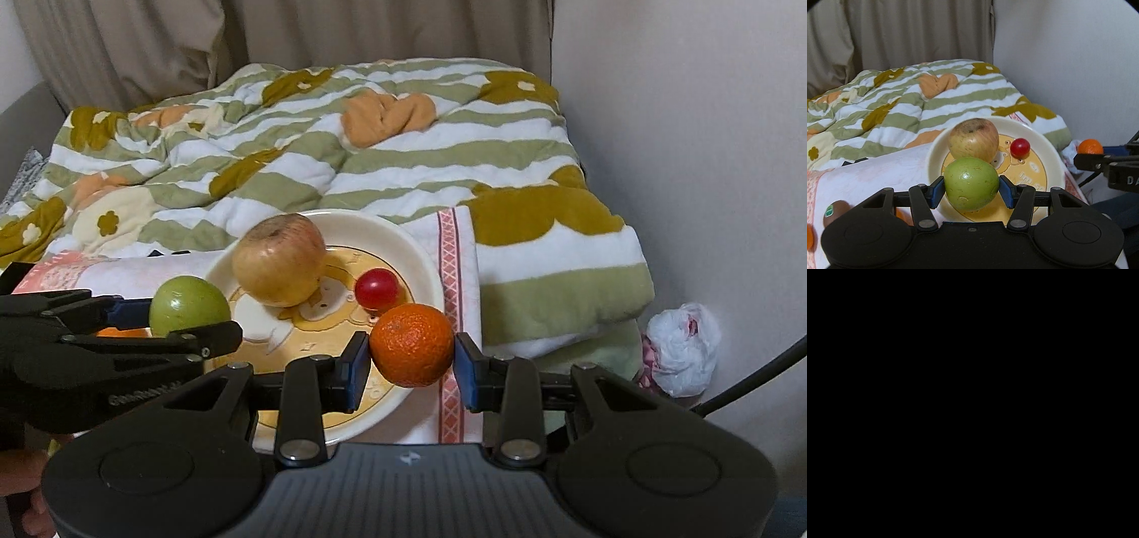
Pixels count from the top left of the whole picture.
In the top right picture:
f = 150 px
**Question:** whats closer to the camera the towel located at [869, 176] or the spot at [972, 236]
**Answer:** The spot at [972, 236] is closer to the camera.

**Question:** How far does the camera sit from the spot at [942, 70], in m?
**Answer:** Depth: 0.916 meters.

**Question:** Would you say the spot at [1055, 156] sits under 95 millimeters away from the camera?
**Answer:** no

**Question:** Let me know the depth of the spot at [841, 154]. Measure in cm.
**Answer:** 44.8 centimeters.

